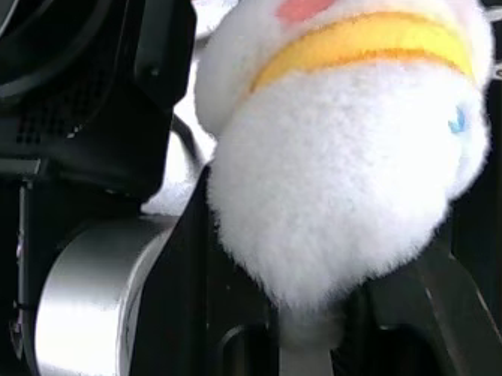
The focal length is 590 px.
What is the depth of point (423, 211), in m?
0.062
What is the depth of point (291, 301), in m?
0.062
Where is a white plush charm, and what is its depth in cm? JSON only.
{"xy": [346, 71], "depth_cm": 6.3}
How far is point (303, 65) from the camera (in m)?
0.066
